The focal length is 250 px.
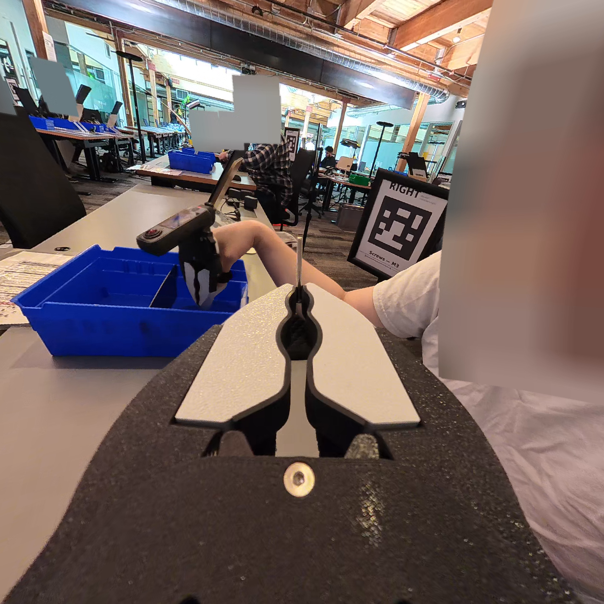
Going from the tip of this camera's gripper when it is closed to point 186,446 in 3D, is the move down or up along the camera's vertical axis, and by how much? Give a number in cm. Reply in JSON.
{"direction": "down", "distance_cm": 4.1}

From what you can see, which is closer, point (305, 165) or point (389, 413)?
point (389, 413)

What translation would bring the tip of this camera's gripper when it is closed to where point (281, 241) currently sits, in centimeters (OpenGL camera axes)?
(-3.8, 10.3, -32.1)

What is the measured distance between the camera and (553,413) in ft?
0.906

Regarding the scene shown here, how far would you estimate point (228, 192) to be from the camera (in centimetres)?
175.4

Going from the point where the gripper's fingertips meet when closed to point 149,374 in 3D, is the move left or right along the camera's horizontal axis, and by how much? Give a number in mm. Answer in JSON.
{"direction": "left", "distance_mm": 228}

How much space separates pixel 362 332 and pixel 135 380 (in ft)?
1.288

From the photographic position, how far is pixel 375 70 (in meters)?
4.893

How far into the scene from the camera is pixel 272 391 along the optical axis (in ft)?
0.234

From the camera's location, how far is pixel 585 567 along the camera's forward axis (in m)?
0.256

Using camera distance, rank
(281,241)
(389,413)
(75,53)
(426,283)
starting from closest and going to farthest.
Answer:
(389,413) < (426,283) < (281,241) < (75,53)

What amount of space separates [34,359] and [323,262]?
103.31 inches

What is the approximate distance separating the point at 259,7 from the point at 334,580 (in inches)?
258.88

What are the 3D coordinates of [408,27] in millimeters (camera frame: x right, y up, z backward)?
(1904, 4892, -4517)

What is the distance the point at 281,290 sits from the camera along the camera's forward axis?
0.118m

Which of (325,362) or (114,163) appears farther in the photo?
(114,163)

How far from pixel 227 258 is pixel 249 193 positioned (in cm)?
147.2

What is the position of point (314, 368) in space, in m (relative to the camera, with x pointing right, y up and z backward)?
(0.004, -0.021, -0.079)

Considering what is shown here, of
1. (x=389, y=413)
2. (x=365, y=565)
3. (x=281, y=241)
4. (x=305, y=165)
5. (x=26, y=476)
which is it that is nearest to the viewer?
(x=365, y=565)

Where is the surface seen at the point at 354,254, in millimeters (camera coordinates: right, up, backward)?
(187, 169, -899)

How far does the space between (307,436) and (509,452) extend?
0.247m

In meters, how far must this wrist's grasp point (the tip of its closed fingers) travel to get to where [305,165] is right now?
2.398

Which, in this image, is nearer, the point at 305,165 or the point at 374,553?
the point at 374,553

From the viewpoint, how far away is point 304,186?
4.402m

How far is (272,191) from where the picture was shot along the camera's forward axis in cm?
210.0

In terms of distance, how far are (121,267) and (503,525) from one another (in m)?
0.621

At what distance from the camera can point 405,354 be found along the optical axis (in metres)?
0.085
